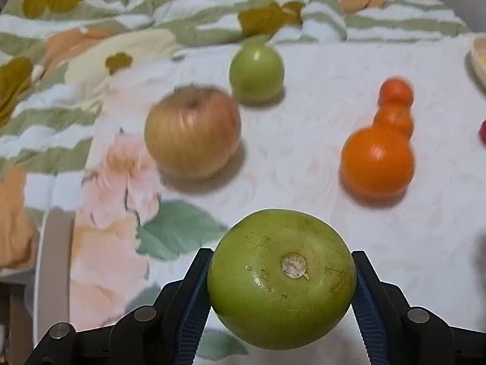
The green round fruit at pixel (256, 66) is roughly 1.9 in across.
